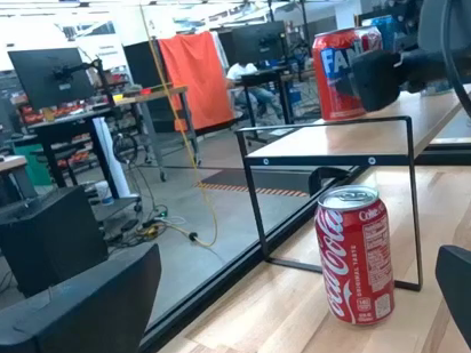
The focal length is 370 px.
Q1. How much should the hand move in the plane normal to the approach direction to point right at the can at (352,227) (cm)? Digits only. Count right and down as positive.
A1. [6.3, 7.8]

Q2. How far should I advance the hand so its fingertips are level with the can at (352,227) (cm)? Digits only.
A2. 19.2

